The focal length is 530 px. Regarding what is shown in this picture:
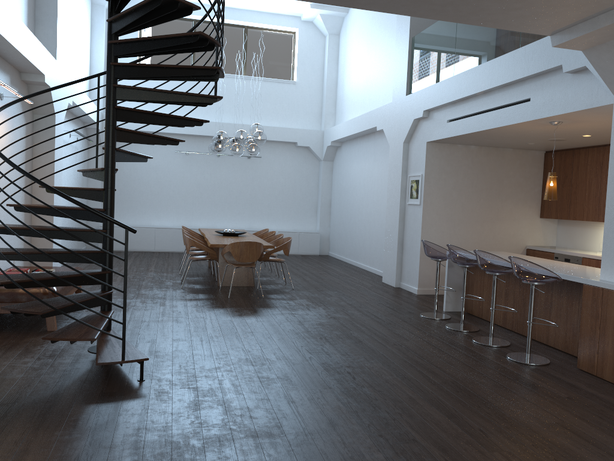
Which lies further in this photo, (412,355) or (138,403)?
(412,355)

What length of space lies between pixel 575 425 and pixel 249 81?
1208 cm

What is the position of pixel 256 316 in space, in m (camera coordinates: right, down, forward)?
(-0.63, 1.07, 6.58)

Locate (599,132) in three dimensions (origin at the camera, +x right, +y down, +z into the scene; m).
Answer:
(3.73, -1.25, 6.77)

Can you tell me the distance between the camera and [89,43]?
41.1 ft

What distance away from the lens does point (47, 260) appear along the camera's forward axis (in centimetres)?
457

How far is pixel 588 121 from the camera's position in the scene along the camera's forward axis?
6.02 meters

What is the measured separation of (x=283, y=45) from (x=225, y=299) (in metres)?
9.17

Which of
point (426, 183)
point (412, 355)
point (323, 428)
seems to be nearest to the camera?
point (323, 428)

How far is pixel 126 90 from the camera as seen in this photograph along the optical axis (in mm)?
4813

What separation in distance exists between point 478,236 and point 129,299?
18.6 feet

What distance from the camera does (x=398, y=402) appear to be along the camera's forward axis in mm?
3951

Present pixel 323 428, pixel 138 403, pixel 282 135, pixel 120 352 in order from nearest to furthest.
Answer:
pixel 323 428, pixel 138 403, pixel 120 352, pixel 282 135

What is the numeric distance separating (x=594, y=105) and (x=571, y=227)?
4336 mm

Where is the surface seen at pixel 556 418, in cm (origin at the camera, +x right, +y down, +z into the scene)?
(177, 134, 378)

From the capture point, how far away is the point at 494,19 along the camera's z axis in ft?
14.1

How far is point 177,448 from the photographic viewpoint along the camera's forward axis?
3.07 meters

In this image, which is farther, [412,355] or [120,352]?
[412,355]

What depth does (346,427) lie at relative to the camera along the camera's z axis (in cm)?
347

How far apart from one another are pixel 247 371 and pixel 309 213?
10301 mm

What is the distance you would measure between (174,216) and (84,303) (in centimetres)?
944

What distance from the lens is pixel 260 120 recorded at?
14151 millimetres
